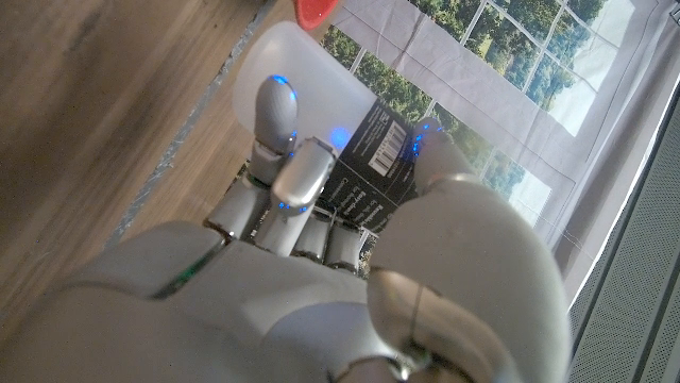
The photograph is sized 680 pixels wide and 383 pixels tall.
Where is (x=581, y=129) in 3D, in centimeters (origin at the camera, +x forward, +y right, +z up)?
(64.0, 64.0, 17.5)

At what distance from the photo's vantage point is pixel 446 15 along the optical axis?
573 millimetres

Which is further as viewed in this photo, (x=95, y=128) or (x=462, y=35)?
(x=462, y=35)

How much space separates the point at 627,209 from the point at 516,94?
1.157m

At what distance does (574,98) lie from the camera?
635 millimetres

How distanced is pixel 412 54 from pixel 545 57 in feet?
1.222

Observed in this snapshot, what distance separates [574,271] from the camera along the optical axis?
62.3 centimetres

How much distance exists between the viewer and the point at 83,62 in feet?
0.381

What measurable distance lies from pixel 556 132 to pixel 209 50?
2.618ft

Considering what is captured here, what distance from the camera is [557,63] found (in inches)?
24.63

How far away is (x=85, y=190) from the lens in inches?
6.24

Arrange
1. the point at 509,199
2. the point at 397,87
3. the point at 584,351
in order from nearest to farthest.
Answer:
the point at 397,87 < the point at 509,199 < the point at 584,351

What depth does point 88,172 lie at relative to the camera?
154 millimetres

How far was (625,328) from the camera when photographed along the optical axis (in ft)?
3.259

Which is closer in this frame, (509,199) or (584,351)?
(509,199)

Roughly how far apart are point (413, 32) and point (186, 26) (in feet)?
1.776

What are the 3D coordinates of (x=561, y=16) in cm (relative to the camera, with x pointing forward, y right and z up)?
(62.8, 57.4, 44.7)

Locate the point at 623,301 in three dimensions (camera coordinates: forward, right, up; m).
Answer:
(1.034, 1.213, -0.407)

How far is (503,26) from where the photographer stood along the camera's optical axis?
1.966 feet

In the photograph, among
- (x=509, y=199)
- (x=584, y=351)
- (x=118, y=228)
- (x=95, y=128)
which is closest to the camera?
(x=95, y=128)

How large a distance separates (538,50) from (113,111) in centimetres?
85.5

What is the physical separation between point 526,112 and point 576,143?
0.561 ft

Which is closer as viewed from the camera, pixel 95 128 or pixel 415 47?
pixel 95 128
